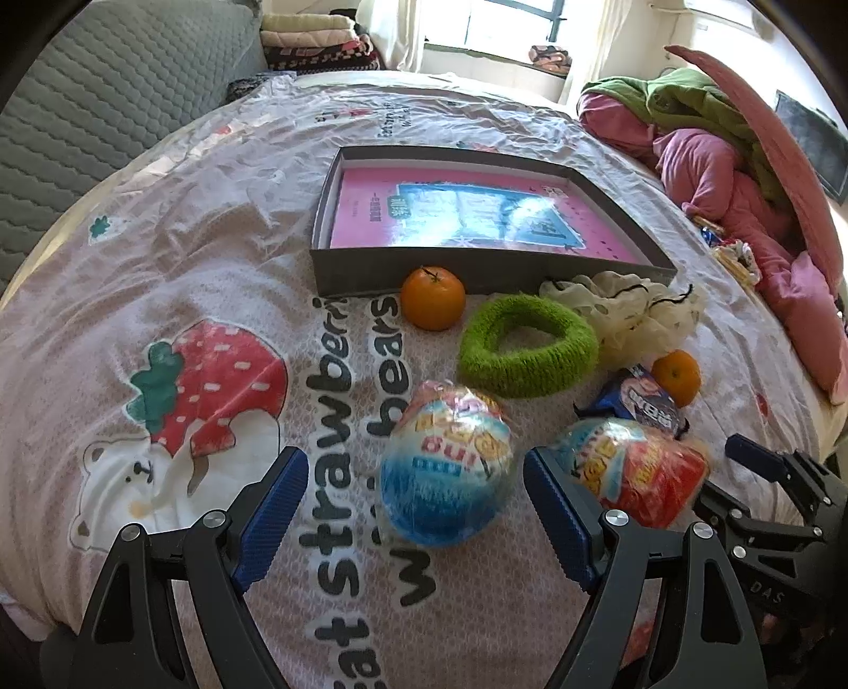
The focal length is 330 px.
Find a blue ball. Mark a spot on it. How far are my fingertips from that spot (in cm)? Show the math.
Where the fingertips would meet: at (418, 449), depth ≈ 13.1 cm
Blue ball: at (448, 467), depth ≈ 10.3 cm
Ahead = object depth - fingertip depth = 10.3 - 13.1 = -2.8 cm
Right of the fingertips ≈ 1.0 cm
Down from the fingertips ≈ -0.1 cm
Straight-line distance = sqrt(ahead^2 + right^2 + down^2) = sqrt((-2.8)^2 + 1.0^2 + (-0.1)^2) = 3.0 cm
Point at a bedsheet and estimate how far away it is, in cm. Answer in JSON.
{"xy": [175, 255], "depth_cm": 21.8}
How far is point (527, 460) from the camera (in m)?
0.109
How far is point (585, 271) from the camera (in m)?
0.207
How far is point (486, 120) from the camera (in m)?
0.534
